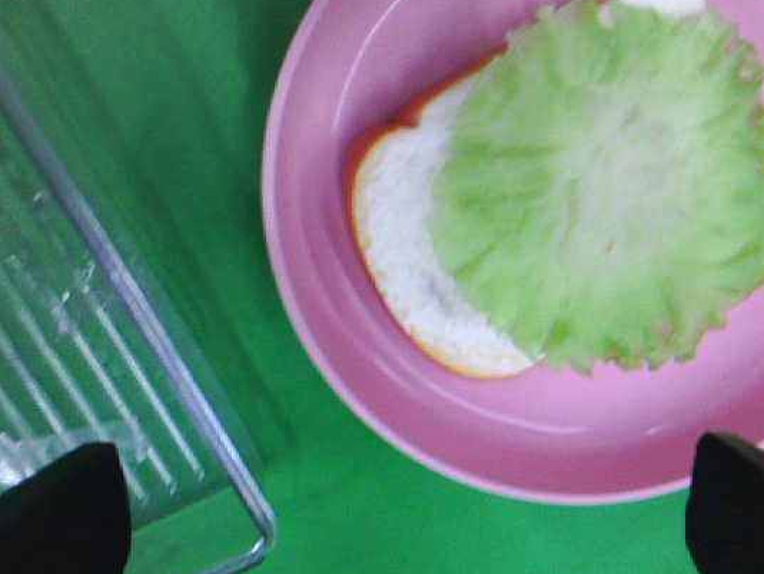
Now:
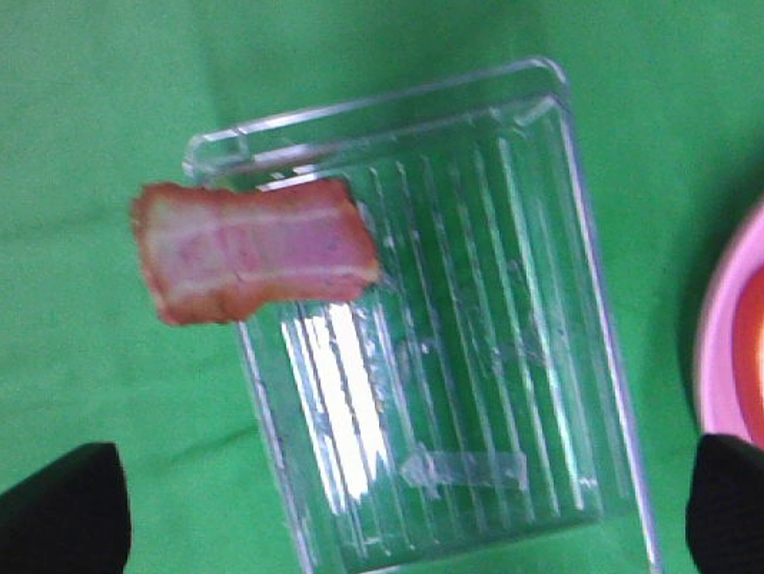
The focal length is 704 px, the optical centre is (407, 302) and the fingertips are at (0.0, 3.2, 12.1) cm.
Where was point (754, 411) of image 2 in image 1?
[379, 308]
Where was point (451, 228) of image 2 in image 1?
out of view
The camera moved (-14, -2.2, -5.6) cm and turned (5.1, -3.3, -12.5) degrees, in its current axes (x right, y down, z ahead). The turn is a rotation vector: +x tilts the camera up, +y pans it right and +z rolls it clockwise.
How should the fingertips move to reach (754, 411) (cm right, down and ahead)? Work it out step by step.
In image 1: (379, 308)
Lens distortion: small
Without the rotation = (379, 308) rotated by (-5.1, 3.3, 12.5) degrees = (412, 369)
Parallax in x = 412 − 754 = -342 px
Pixels from centre = 412 − 407 = 5 px
Depth = (focal length × move right − pixels from centre × move ahead) / parallax = (704 × (-14) − 5 × (-5.6)) / (-342) = (-9856 − (-28)) / (-342) = -9828 / (-342) = 28.7 cm
Right of the camera ≈ 14.0 cm
Down from the camera ≈ 4.4 cm
From the fingertips = (right, down, depth) − fingertips = (14.0, 4.4, 28.7) − (0.0, 3.2, 12.1) = (14.0, 1.2, 16.6) cm
Between the fingers? no
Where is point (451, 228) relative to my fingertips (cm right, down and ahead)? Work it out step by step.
In image 1: out of view, so can't triangulate
Depth ≈ 29.3 cm
Right of the camera = (x − centre x) × depth / focal length = (451 − 407) × 29.3 / 704 = 1.8 cm
Down from the camera = (y − centre y) × depth / focal length = (228 − 302) × 29.3 / 704 = -3.1 cm
From the fingertips = (right, down, depth) − fingertips = (1.8, -3.1, 29.3) − (0.0, 3.2, 12.1) = (1.8, -6.3, 17.2) cm
Between the fingers? no
